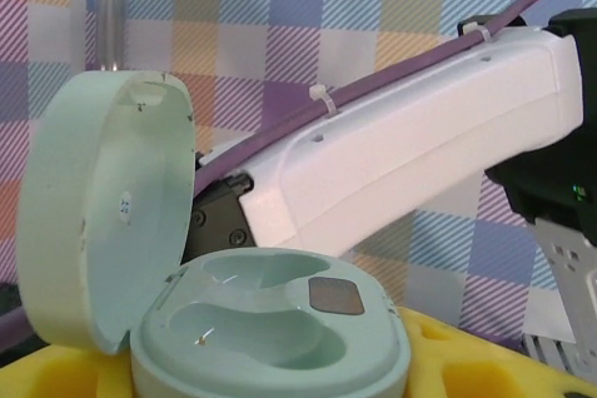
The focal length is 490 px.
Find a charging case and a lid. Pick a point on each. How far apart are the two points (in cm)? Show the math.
Charging case: at (268, 352), depth ~ 6.9 cm
Lid: at (104, 268), depth ~ 7.1 cm
Gap in the image plane ~ 2.6 cm
Depth gap = 7.1 - 6.9 = 0.2 cm
Straight-line distance = sqrt(gap in the image plane**2 + depth gap**2) = sqrt(2.6**2 + 0.2**2) = 2.6 cm
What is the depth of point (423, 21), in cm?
71.7
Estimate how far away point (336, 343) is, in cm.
6.6
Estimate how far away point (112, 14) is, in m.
0.854
